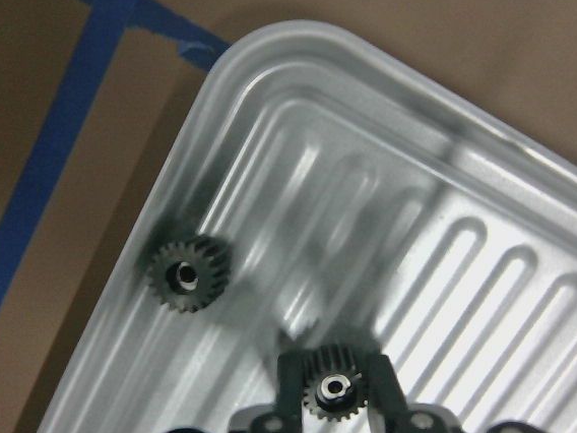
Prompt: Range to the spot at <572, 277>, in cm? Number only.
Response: 15.3

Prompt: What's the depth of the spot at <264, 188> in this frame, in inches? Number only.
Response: 5.6

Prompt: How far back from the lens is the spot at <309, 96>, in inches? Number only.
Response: 5.3

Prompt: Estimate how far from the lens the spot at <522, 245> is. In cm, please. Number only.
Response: 15.0

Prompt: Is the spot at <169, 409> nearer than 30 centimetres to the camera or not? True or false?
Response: true

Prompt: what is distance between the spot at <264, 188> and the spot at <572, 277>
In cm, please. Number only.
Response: 10.5

